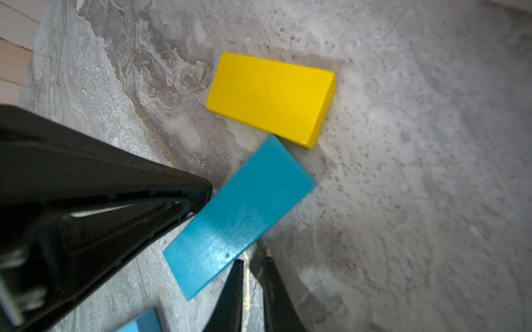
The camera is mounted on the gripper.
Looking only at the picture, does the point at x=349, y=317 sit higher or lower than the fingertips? lower
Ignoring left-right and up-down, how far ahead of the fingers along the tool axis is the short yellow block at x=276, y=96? 1.0 in
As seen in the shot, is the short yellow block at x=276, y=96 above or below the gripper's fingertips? above
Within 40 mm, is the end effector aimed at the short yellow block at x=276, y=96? no
